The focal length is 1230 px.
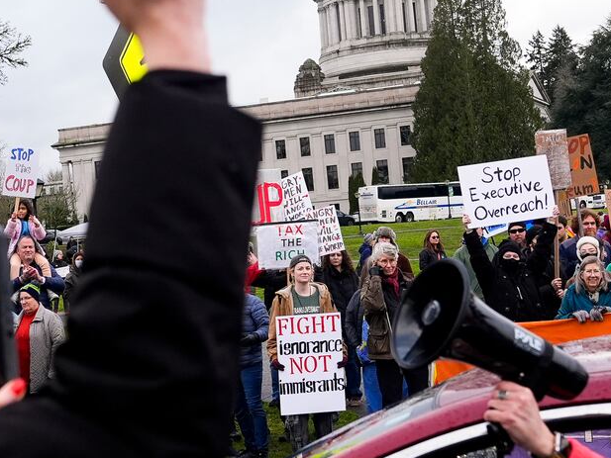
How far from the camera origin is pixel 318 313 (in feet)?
37.2

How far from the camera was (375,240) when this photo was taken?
13.6 meters

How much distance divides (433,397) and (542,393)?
658mm

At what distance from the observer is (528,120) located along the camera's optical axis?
76.7 metres

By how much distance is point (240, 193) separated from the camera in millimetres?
1086

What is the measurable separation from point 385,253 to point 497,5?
231 feet

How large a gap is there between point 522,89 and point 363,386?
217 feet

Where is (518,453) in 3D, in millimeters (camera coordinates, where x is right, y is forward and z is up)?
(687, 4015, -728)

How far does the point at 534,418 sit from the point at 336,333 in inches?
338

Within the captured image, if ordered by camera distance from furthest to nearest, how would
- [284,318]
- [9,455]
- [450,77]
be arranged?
[450,77] → [284,318] → [9,455]

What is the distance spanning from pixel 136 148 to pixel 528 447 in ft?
5.39

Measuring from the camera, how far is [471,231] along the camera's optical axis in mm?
14040

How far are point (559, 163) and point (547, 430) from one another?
810 inches

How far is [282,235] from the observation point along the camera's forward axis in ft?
51.3

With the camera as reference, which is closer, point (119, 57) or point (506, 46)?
point (119, 57)

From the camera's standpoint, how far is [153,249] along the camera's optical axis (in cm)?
104

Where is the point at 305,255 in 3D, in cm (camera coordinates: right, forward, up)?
(0, 1319, -29)

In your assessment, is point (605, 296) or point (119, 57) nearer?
point (119, 57)

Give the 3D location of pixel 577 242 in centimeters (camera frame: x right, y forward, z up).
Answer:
(301, 1390, -16)

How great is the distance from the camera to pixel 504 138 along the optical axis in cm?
7623

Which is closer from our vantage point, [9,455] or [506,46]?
[9,455]

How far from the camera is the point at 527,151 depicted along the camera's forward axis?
75592 mm

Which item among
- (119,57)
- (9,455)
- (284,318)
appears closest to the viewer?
(9,455)
